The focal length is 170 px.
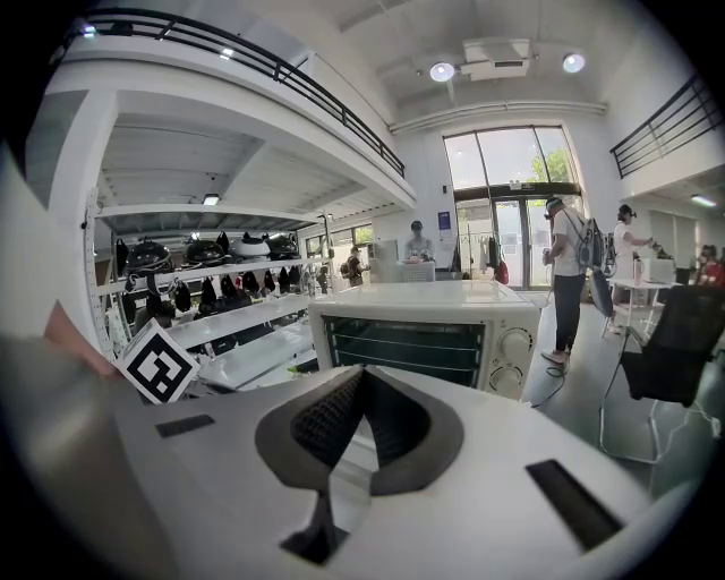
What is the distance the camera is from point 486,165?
10.931ft

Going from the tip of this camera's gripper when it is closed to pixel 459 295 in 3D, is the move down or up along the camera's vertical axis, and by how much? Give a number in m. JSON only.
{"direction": "up", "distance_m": 0.030}

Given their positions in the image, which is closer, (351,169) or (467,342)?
(467,342)

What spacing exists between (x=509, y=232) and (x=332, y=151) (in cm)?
432.8

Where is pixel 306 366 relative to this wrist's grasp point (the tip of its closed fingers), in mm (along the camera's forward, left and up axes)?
(415, 195, -227)

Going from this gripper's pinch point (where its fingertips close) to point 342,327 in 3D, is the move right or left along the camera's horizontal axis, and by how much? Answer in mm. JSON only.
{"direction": "left", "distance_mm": 45}

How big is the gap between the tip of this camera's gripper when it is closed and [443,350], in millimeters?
241

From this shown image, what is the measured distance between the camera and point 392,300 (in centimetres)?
31.9

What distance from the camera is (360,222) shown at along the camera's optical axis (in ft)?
17.97

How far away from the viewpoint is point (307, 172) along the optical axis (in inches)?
98.84

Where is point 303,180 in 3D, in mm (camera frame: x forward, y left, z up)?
(2733, 1156, 1869)

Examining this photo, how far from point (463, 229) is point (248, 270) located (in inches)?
181.11

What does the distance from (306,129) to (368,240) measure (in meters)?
4.24

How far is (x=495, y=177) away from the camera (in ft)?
10.78

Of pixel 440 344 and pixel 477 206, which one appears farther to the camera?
pixel 477 206

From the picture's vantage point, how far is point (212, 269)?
91.2cm

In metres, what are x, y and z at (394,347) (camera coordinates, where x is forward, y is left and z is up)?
(0.322, -0.056, -0.126)

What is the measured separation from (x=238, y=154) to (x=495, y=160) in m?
5.42

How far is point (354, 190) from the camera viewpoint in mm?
3163

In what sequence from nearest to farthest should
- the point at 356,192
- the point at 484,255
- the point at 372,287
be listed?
the point at 372,287
the point at 356,192
the point at 484,255

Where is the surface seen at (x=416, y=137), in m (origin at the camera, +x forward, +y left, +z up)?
(3.956, -1.440, 4.223)

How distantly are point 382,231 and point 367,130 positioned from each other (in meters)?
2.76

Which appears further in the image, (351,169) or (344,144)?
(351,169)

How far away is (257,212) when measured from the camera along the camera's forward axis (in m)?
1.19

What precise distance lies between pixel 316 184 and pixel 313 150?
148.0 cm

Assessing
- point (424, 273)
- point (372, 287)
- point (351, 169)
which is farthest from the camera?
point (351, 169)

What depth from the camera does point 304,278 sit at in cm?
219.4
